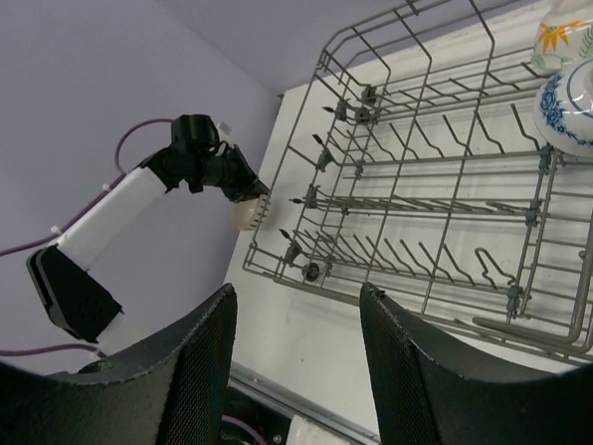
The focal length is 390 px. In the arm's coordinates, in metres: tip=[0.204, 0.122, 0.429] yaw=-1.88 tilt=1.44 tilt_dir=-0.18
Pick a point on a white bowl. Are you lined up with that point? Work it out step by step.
White bowl: pixel (575, 102)
Where the gripper would land if lowered straight down: (578, 388)
Gap right in the image ≈ 0.102 m
Gap up in the image ≈ 0.257 m
Image right, in the arm's axes = (cos(yaw), sin(yaw)) = (cos(-1.88), sin(-1.88)) = (-0.304, -0.953)
Image up, in the arm's axes = (-sin(yaw), cos(yaw)) = (0.953, -0.304)
Move = gap right × image right + gap up × image up = 0.102 × (-0.304, -0.953) + 0.257 × (0.953, -0.304) = (0.214, -0.175) m
Target = tip + move = (0.204, 0.122) + (0.214, -0.175) = (0.418, -0.053) m
Length of the move = √(0.214² + (-0.175)²) = 0.276 m
Lined up (within 0.02 m)? 0.276 ≥ 0.02, so no
